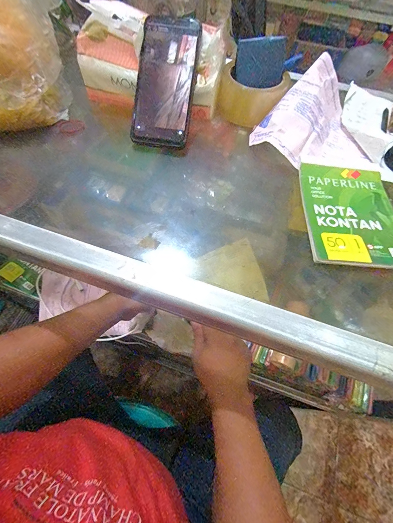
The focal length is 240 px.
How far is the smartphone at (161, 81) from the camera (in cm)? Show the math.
Edges: (173, 18), (157, 147)
True size across the line of sight: about 17.2 cm
Size in pixels = sqrt((173 - 157)^2 + (147 - 18)^2) = 130 px
Distance from the camera = focal length * true size / size in pixels = 240 * 17.2 / 130 = 31.8 cm
